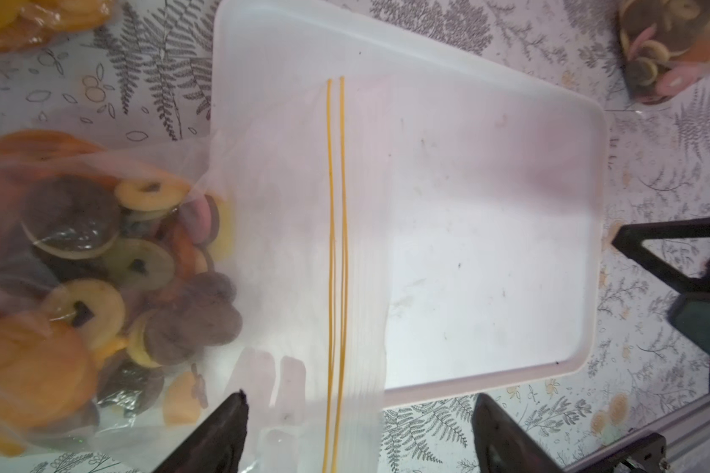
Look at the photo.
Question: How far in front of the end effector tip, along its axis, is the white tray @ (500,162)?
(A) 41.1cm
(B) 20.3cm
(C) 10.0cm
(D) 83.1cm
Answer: (B)

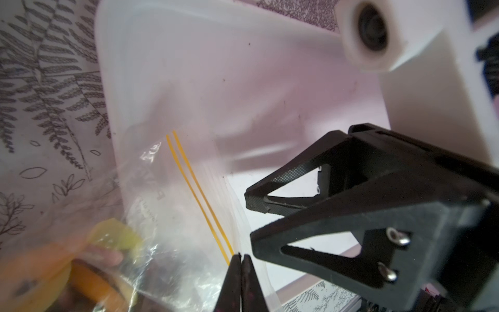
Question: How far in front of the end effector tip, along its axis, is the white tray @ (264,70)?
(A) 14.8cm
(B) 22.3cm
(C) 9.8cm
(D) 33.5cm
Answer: (C)

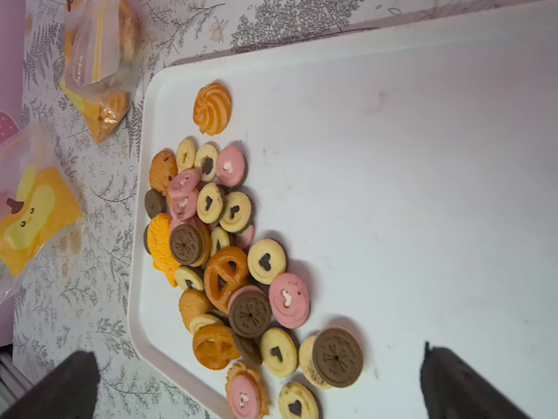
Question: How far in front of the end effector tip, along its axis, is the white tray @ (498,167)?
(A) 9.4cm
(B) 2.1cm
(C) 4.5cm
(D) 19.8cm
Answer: (A)

